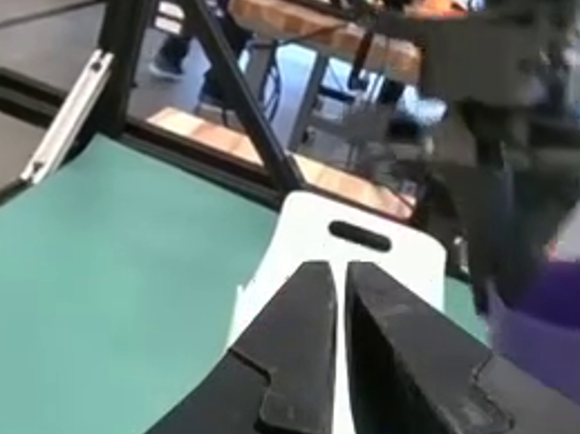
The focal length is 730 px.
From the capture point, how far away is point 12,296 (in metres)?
0.52

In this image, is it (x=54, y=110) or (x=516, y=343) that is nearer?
(x=516, y=343)

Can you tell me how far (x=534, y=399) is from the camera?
0.07 meters

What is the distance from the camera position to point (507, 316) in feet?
1.10

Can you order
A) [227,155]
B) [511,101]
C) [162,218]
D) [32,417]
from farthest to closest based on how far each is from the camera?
[227,155], [162,218], [32,417], [511,101]

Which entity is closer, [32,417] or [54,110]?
[32,417]

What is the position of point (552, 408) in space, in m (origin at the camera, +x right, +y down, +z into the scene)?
(0.023, 0.017, 0.065)

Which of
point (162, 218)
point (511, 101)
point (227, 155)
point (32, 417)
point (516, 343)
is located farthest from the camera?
point (227, 155)

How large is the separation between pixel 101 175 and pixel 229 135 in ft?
0.62

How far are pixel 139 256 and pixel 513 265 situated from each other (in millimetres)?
359

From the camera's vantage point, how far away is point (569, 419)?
0.209ft

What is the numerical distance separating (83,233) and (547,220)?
411 millimetres

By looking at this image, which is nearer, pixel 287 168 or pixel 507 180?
pixel 507 180

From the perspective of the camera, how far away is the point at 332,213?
636 mm

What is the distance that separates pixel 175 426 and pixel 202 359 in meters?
0.47

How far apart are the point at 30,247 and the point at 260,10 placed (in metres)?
1.72

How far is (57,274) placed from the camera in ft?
1.84

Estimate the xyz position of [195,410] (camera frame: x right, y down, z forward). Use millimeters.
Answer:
(-8, 17, 65)

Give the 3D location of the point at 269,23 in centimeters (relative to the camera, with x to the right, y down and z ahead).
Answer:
(-6.1, -58.5, 218.0)

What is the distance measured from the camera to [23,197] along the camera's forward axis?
0.64 m

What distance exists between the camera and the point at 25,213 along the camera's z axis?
0.62 metres

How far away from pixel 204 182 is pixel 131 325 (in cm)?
26.5

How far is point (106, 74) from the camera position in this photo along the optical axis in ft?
2.64
